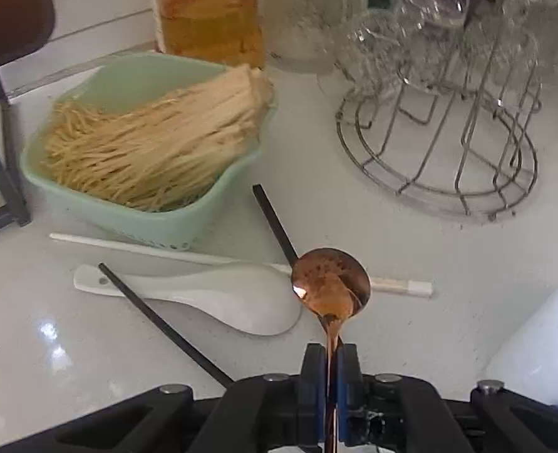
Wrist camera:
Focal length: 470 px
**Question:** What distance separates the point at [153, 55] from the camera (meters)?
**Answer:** 0.317 meters

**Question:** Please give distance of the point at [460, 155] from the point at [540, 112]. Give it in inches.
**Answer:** 5.3 inches

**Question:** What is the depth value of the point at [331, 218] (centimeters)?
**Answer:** 30.8 centimeters

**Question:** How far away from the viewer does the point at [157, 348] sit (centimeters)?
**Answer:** 24.9 centimeters

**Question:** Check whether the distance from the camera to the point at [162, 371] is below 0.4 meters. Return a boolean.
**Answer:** true

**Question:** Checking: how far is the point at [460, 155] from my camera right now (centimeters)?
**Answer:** 34.9 centimeters

